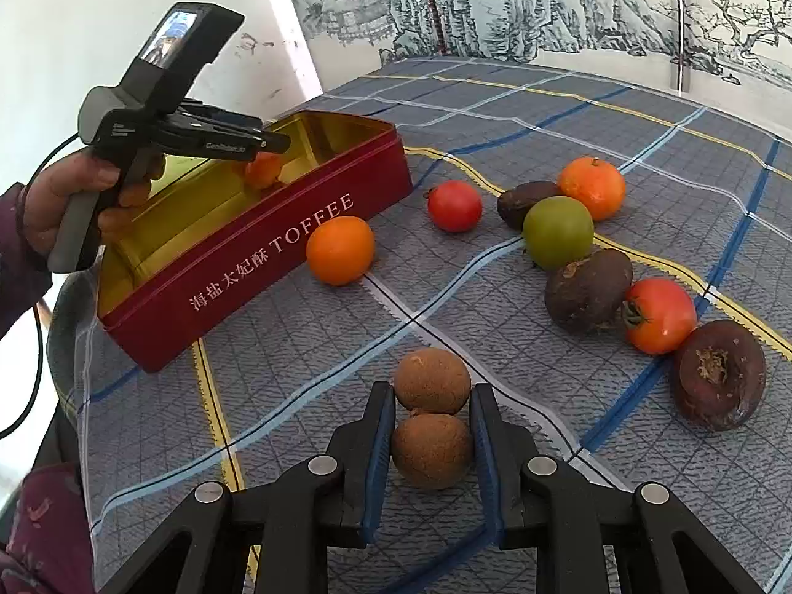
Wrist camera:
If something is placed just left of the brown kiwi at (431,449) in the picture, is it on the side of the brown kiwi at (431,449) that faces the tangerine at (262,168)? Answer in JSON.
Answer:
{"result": "yes"}
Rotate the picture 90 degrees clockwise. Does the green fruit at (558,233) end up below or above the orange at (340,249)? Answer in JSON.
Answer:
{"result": "below"}
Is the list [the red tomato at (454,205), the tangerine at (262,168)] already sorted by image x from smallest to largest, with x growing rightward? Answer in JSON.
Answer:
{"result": "no"}
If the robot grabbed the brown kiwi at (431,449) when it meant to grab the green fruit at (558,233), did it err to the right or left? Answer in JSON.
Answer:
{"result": "left"}
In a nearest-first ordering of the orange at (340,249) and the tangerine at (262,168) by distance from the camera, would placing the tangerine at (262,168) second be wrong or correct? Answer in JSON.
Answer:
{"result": "correct"}
